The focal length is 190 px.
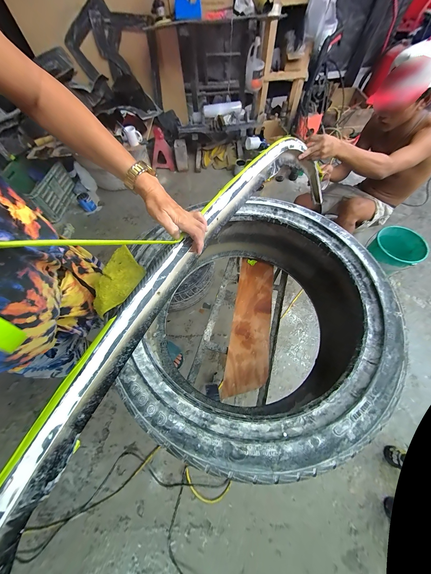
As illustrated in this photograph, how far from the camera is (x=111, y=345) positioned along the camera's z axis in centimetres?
30.7

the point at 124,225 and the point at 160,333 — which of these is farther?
the point at 124,225

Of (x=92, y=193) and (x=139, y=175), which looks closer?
(x=139, y=175)

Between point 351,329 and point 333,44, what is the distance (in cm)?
229.7

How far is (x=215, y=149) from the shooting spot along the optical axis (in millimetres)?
2136

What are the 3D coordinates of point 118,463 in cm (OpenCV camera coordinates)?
(-48.5, 88.1, 93.9)

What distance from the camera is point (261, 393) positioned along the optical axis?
57.0 centimetres

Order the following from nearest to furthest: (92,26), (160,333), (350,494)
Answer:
(160,333) → (350,494) → (92,26)

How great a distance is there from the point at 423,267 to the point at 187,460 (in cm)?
204.8

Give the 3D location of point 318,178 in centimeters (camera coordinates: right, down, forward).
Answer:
(52.8, -55.5, 96.7)

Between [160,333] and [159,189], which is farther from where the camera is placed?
[160,333]

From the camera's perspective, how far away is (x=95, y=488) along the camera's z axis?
90.1 cm

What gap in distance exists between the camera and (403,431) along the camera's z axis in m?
0.965

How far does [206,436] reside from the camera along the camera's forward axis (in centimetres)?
31.0

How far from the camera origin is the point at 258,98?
6.735 feet

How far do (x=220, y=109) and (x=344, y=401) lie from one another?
2.600 meters

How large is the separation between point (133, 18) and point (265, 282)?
246.1 centimetres

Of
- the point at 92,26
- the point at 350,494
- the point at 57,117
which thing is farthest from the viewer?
the point at 92,26

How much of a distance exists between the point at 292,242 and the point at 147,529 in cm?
138.3

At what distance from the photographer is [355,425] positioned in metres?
0.308

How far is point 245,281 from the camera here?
0.734m

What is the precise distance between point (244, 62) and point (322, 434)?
9.101 feet

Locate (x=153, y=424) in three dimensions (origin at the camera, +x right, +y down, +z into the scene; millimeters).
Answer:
(-106, 236, 324)
